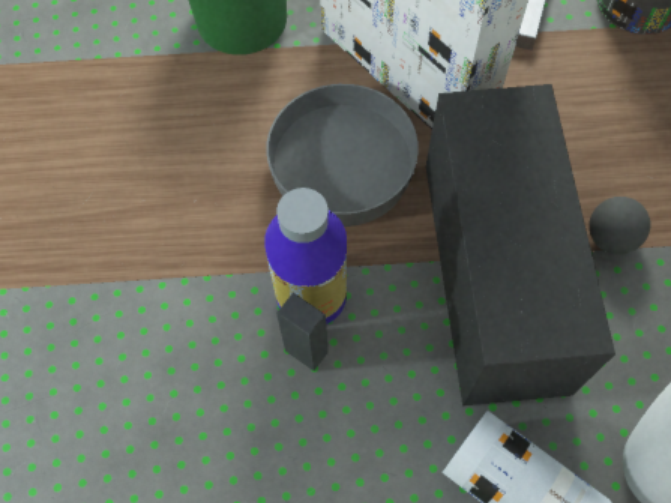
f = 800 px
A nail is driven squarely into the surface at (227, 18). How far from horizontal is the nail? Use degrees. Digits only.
2
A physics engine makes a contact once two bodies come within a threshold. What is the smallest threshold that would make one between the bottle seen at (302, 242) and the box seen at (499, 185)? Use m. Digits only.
0.072
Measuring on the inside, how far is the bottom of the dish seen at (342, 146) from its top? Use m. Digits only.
0.023
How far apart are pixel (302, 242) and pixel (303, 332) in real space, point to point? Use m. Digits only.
0.060
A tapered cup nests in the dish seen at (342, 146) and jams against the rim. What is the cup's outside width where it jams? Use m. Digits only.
0.113
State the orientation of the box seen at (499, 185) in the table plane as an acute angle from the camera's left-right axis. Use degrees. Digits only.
85
